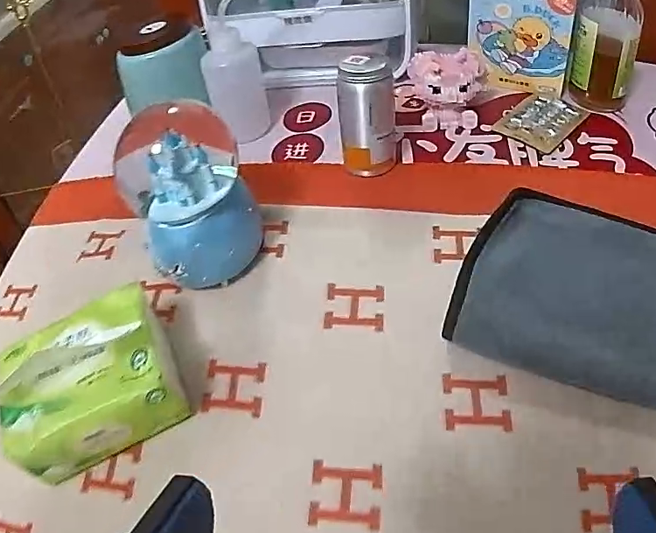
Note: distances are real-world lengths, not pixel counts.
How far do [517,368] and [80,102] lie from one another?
96.3 cm

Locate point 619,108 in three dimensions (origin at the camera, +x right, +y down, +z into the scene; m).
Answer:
(0.348, -0.207, 0.576)

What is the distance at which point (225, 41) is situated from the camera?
1.727 feet

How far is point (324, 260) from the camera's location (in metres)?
0.459

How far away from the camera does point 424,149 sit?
0.551 m

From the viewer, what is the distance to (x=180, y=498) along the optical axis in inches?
3.91

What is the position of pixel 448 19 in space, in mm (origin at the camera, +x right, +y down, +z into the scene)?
(168, -379, 744)

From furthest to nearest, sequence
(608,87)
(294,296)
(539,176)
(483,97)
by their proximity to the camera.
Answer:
(483,97), (608,87), (539,176), (294,296)

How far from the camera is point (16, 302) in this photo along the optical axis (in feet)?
1.599

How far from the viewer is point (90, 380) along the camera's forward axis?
334 millimetres

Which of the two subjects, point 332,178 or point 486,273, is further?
point 332,178

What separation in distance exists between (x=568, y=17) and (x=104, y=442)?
0.610m

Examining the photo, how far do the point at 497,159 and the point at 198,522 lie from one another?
0.496 m

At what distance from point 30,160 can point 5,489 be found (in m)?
0.938

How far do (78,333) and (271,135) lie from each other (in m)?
0.334

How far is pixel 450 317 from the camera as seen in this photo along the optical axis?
365 mm

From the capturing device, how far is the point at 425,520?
0.303m

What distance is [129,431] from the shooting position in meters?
0.346

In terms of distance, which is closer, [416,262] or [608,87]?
[416,262]

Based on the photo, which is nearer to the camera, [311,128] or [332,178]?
[332,178]

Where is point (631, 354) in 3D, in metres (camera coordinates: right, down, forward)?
(0.217, 0.060, 0.340)

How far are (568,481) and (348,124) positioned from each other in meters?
0.358

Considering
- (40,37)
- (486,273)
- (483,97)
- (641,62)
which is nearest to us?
(486,273)
